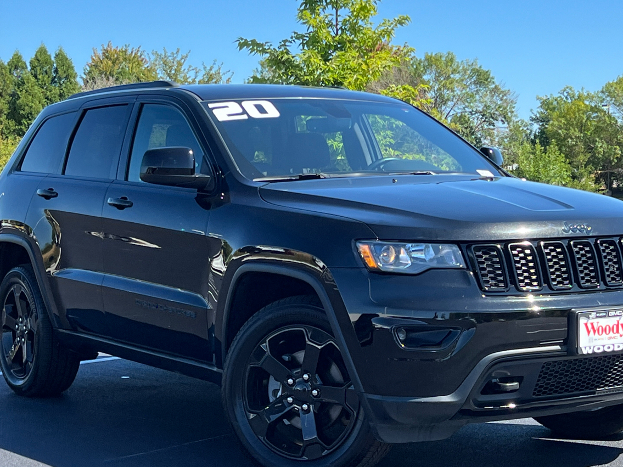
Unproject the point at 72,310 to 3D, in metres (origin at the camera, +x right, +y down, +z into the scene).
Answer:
(-1.45, 0.47, 6.36)

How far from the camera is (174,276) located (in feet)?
17.6

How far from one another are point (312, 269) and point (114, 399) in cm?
302

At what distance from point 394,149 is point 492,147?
3.08 feet

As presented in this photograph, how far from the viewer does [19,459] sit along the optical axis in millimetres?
5418

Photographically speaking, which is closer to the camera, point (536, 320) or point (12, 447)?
point (536, 320)

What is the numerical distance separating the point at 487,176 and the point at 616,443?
1597 millimetres

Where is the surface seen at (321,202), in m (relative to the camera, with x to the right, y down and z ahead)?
(0.05, -0.14, 4.70)

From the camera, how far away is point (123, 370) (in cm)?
821

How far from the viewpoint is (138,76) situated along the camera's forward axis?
60.9 m

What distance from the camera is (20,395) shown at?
710cm

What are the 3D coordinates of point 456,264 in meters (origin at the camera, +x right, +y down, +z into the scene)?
(0.59, 0.13, 4.24)

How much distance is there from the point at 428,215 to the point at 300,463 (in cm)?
129

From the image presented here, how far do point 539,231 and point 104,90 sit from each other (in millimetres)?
3246

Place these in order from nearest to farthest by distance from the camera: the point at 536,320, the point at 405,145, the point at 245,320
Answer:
the point at 536,320 → the point at 245,320 → the point at 405,145

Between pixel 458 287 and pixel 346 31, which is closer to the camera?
pixel 458 287

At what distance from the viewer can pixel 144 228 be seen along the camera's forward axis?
5585 mm

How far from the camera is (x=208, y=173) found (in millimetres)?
5362

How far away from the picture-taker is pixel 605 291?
441 centimetres

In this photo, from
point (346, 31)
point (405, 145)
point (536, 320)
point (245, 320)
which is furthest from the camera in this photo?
point (346, 31)

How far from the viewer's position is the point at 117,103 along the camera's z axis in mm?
6346

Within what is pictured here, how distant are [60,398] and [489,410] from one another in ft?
12.3

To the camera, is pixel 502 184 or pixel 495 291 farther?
pixel 502 184
